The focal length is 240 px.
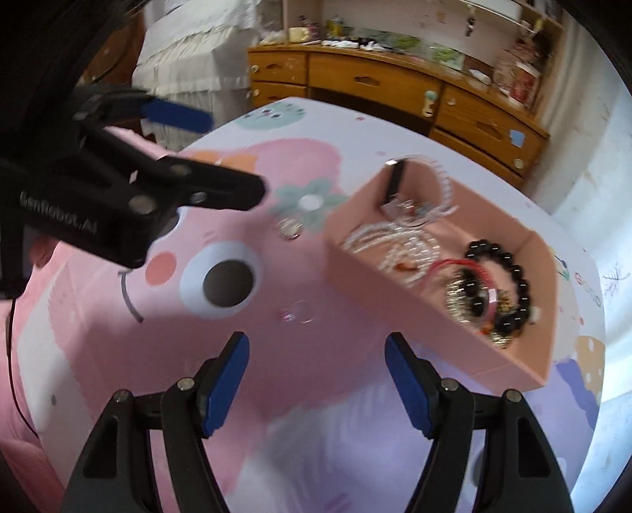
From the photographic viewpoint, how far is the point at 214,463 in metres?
0.105

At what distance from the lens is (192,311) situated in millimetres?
159

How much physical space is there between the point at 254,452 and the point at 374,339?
0.106 m

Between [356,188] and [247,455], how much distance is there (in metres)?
0.240

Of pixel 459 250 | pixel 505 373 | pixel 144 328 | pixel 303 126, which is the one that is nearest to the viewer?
pixel 505 373

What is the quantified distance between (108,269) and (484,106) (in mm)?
853

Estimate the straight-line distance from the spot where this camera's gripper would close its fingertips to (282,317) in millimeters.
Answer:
39

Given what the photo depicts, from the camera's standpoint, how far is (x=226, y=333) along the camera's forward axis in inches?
5.97

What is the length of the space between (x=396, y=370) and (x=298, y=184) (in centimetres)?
19.7

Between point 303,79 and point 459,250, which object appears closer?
point 459,250

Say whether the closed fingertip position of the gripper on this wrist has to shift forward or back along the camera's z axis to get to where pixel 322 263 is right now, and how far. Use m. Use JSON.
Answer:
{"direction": "forward", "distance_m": 0.053}

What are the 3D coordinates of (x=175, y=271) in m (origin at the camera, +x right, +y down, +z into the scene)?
(-0.118, 0.000, 0.177)

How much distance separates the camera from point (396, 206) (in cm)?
19.9

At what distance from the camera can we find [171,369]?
13.6cm

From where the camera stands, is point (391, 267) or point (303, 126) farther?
point (303, 126)

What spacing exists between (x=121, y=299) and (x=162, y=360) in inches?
3.03

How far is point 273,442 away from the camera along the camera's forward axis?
0.116 metres

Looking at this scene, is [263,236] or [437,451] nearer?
[437,451]

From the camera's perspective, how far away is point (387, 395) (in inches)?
5.19

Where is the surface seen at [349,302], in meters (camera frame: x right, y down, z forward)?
(0.022, 0.021, 0.165)

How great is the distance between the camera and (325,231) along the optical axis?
0.139m

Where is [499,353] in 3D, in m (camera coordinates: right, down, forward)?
(0.100, 0.045, 0.099)

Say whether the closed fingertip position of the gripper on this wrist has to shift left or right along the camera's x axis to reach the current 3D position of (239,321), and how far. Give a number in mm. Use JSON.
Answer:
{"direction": "left", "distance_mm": 53}

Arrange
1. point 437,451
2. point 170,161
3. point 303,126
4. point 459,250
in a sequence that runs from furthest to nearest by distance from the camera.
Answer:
point 303,126 > point 459,250 > point 170,161 > point 437,451

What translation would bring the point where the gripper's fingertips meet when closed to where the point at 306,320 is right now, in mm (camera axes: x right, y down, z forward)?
(-8, -4, 29)

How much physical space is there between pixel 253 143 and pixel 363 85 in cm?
60.6

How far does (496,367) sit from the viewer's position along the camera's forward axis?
10.7cm
